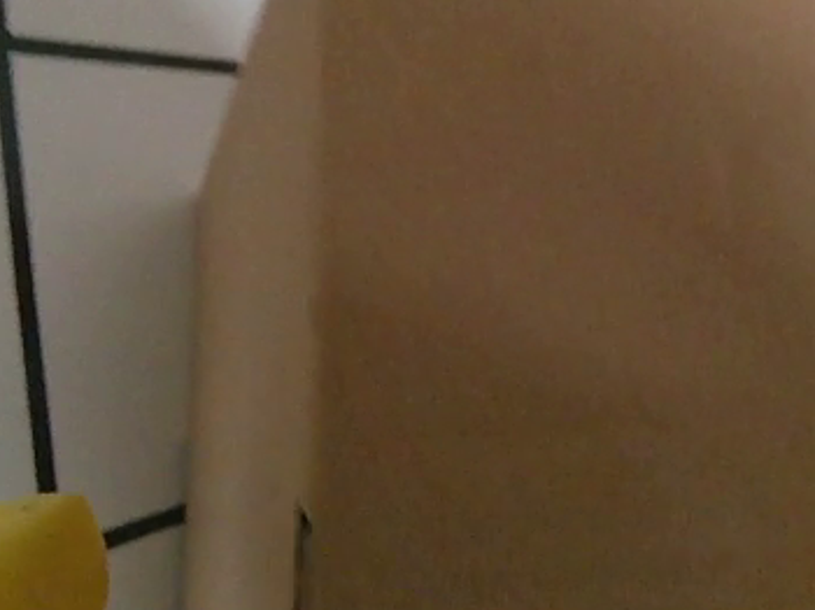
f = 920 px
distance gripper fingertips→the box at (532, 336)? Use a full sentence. The straight-line distance between the gripper tips and the box at (532, 336) is 27 mm.
